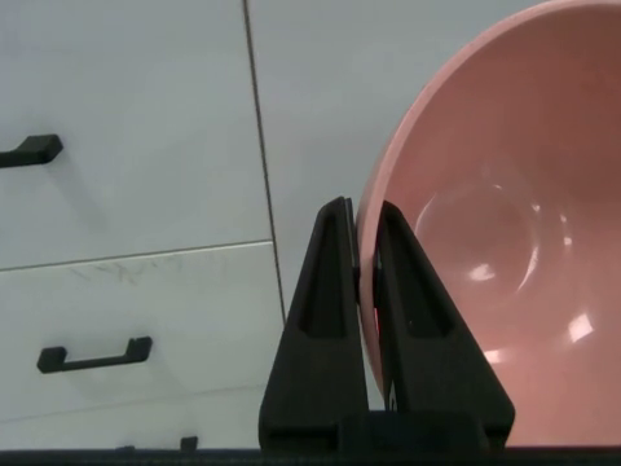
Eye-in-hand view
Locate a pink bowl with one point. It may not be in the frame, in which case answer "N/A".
(x=566, y=220)

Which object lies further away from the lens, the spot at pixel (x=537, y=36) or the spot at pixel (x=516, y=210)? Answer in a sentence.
Of the spot at pixel (x=537, y=36) and the spot at pixel (x=516, y=210), the more remote from the camera is the spot at pixel (x=516, y=210).

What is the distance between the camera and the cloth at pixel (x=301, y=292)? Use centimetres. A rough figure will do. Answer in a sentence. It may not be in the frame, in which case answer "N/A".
N/A

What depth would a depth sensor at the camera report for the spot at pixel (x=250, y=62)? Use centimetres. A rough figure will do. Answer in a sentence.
The spot at pixel (x=250, y=62) lies at roughly 28 cm from the camera.

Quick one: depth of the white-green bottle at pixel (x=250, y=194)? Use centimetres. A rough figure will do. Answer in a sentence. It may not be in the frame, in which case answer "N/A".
N/A

